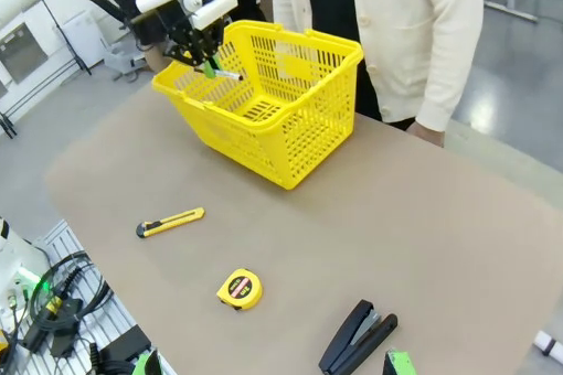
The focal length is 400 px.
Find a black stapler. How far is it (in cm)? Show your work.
Location: (364, 329)
Edge pixels: (340, 326), (369, 354)
Size in pixels = √((369 - 340)² + (354 - 326)²) = 40 px
Physical size ≈ 5.3 cm
Distance = focal length × physical size / size in pixels = 400 × 5.3 / 40 = 53.0 cm
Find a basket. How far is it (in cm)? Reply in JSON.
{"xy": [279, 119], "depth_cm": 55.3}
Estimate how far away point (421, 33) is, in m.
0.682
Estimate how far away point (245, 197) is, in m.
0.742
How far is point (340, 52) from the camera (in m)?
0.643
